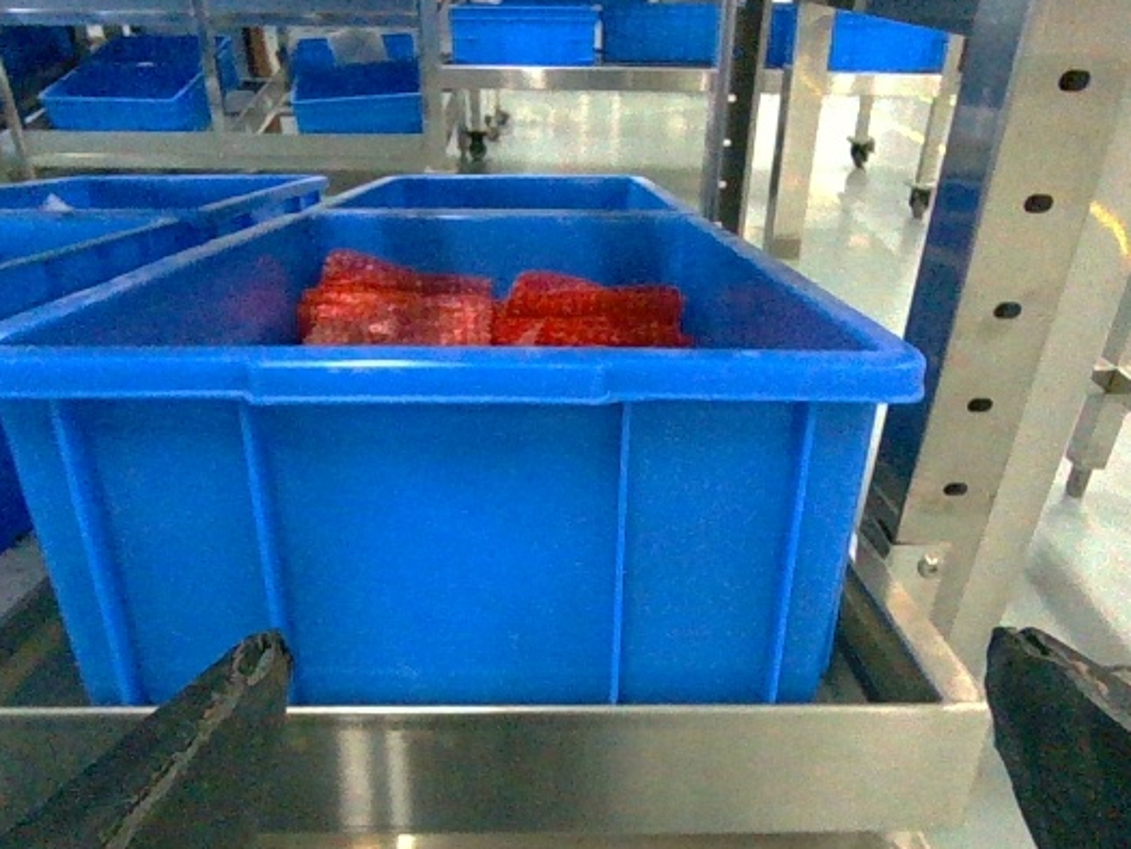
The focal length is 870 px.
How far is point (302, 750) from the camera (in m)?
0.356
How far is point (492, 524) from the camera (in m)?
0.326
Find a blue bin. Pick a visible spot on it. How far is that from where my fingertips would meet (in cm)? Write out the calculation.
Where the fingertips would meet: pixel (632, 668), depth ≈ 10.1 cm
Blue bin: pixel (466, 524), depth ≈ 32.6 cm
Ahead = object depth - fingertip depth = 32.6 - 10.1 = 22.5 cm
Right of the fingertips ≈ -4.3 cm
Down from the fingertips ≈ -0.4 cm
Distance = √(ahead² + right² + down²) = √(22.5² + (-4.3)² + (-0.4)²) = 22.9 cm
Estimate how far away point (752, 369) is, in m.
0.295
